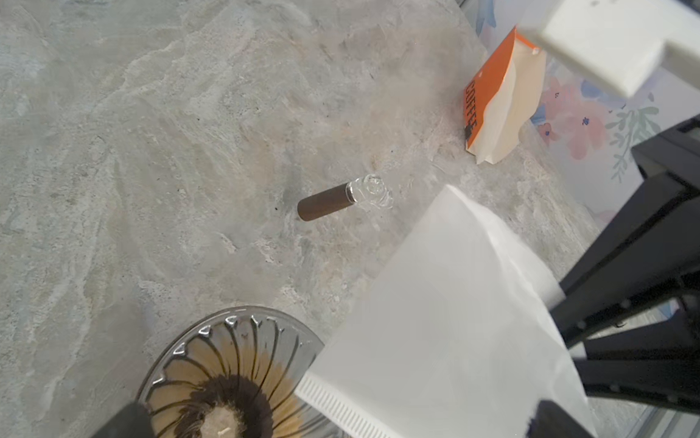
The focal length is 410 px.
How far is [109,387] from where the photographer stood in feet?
1.035

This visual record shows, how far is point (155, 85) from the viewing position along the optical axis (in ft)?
1.396

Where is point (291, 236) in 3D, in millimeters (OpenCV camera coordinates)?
(-63, 16, 433)

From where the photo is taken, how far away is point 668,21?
0.091m

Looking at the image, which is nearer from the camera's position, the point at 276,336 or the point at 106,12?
the point at 276,336

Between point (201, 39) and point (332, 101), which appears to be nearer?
point (201, 39)

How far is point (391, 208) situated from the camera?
0.509m

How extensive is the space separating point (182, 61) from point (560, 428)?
48.2 centimetres

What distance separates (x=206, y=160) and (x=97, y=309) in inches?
6.40

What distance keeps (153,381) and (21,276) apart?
203mm

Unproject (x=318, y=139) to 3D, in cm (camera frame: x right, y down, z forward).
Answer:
(-4.0, -9.3, 49.9)

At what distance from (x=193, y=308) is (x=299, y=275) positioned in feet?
0.343

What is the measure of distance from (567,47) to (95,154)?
0.400 meters

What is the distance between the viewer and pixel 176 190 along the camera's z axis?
1.294 feet

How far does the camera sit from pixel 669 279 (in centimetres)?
12.0

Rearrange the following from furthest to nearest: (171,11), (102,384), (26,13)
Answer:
(171,11) > (26,13) > (102,384)

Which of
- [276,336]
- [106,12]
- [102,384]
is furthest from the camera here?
[106,12]

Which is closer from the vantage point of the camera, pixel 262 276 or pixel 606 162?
pixel 262 276

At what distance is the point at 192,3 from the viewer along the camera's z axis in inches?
19.25

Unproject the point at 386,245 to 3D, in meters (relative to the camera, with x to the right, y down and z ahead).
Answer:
(0.041, 0.027, 0.485)

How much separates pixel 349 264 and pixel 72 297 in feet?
0.830

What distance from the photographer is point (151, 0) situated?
1.522 feet

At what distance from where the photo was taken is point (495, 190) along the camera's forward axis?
24.27 inches
